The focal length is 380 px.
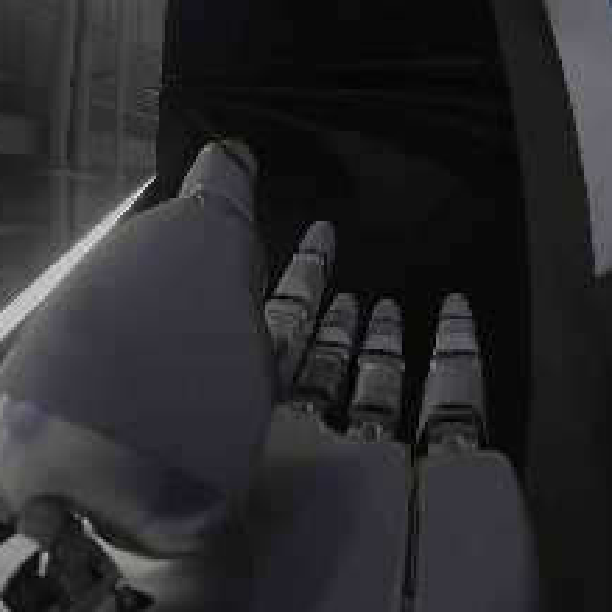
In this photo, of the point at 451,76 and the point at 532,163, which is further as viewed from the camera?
the point at 451,76

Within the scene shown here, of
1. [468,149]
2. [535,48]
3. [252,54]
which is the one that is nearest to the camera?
[535,48]

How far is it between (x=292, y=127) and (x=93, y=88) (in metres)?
1.851

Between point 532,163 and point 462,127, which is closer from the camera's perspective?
point 532,163

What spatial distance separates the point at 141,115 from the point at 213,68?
1419 mm

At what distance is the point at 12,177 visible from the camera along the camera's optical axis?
1891 millimetres

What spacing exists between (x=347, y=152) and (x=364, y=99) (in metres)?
0.178

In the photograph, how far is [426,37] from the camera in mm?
977

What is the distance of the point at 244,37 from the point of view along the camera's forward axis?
3.882ft

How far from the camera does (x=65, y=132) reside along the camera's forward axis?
73.46 inches

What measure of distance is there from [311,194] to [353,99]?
0.284m

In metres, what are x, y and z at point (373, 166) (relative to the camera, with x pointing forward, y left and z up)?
(0.866, -0.162, 0.252)

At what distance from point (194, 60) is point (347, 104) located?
66.9 cm

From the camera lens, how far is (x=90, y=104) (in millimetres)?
2004

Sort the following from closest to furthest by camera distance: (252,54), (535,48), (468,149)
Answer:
(535,48), (468,149), (252,54)

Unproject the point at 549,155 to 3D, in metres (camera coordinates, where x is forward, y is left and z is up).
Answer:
(0.257, -0.189, 0.077)

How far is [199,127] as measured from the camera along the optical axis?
45.03 inches

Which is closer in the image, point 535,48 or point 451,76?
point 535,48

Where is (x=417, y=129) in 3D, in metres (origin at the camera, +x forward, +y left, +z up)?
(0.882, -0.285, 0.326)

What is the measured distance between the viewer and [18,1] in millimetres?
1678

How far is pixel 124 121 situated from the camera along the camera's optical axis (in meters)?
2.198

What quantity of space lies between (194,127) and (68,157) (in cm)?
133.1

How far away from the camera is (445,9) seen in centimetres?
95.5
